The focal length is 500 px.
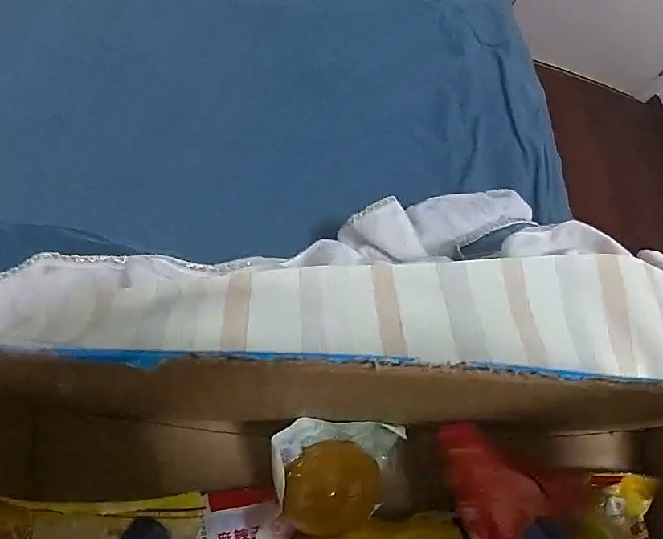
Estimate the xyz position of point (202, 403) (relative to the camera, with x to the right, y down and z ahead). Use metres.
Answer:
(-0.042, 0.043, 0.153)

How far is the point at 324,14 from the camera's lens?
2.613ft

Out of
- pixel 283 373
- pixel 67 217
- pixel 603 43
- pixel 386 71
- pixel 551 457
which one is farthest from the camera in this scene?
pixel 603 43

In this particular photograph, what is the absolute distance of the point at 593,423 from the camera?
18.9 cm

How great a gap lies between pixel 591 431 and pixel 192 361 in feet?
0.656

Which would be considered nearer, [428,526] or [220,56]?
[428,526]

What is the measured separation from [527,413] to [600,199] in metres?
1.521

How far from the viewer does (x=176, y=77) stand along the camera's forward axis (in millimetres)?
700

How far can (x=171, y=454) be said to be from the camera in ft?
0.606

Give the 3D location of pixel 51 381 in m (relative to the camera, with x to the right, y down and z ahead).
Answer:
(-0.080, 0.028, 0.122)

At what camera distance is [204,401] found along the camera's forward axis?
0.150m

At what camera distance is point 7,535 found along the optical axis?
4.82 inches

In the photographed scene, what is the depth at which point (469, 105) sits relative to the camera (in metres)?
0.696

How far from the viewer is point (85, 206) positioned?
0.583 meters

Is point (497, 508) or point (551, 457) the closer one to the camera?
point (497, 508)

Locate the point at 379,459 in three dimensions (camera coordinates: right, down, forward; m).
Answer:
(0.020, 0.076, 0.190)

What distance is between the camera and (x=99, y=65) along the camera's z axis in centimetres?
69.2

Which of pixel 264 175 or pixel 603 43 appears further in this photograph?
pixel 603 43

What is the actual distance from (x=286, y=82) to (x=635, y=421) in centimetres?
66.4

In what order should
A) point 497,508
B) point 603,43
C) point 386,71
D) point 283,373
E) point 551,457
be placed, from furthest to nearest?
point 603,43
point 386,71
point 551,457
point 497,508
point 283,373

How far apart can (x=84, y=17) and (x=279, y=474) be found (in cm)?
89.3

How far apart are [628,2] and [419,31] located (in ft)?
3.707

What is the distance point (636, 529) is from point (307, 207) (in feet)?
1.639
